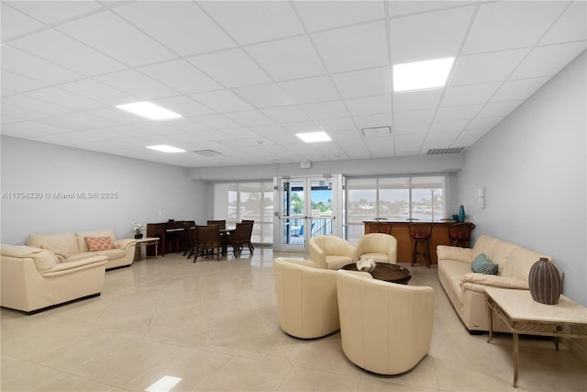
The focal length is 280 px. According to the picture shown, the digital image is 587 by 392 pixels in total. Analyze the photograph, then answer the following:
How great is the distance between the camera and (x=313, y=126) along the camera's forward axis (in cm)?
482

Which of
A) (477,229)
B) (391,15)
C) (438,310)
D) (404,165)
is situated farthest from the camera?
(404,165)

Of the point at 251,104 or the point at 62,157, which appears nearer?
the point at 251,104

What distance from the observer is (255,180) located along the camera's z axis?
10.3 m

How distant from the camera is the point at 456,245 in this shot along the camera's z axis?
629cm

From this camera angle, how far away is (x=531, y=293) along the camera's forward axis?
98.9 inches

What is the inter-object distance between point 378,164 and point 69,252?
25.4 feet

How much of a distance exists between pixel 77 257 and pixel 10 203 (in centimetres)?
155

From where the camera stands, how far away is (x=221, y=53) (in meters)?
2.54

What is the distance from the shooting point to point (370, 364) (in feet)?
7.76

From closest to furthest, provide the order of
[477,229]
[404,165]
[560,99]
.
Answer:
[560,99]
[477,229]
[404,165]

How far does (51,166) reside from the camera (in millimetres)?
5980

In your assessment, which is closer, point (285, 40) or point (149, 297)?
point (285, 40)

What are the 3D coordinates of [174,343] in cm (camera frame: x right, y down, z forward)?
(-127, 157, 295)

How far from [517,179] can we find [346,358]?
341 cm

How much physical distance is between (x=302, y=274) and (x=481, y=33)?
2.63 m

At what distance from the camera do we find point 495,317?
3033mm

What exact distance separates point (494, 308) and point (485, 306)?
0.41m

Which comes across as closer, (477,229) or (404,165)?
(477,229)

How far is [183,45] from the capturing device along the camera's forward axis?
2414 millimetres

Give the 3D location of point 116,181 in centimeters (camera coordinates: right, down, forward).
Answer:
(-468, -39, 734)

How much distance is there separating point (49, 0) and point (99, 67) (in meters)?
0.95

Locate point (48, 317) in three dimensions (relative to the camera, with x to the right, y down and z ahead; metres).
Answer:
(-3.25, 1.61, 3.67)
